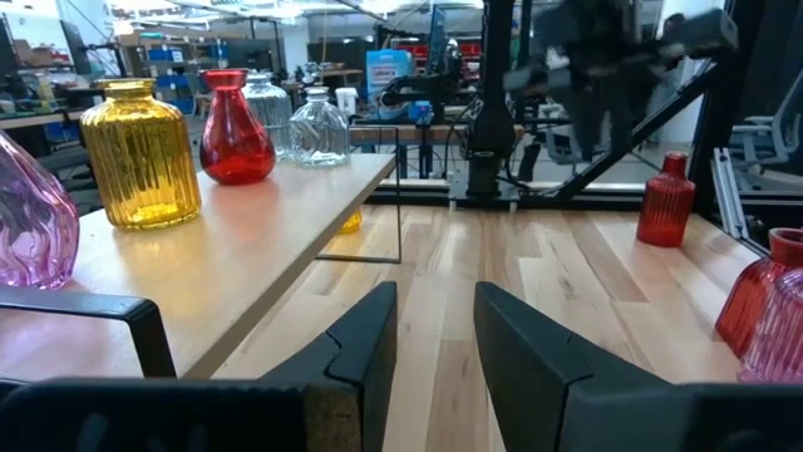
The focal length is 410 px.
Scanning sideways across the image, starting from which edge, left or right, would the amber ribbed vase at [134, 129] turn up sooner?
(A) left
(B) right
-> A
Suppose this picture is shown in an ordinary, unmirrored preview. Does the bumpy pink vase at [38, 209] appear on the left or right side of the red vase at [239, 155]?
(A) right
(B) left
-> B
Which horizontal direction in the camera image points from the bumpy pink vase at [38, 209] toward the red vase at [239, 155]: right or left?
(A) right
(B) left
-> A
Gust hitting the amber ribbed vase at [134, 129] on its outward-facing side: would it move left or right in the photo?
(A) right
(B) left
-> A
